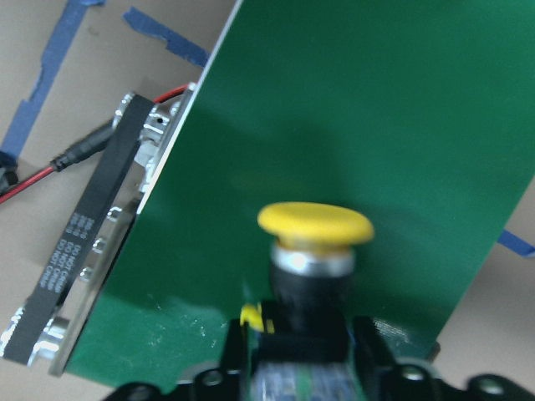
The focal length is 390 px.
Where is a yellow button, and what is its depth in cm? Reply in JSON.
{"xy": [320, 225], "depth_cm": 14.1}
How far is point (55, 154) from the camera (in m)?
0.209
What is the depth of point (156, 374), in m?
0.168
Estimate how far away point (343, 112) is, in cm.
15.4
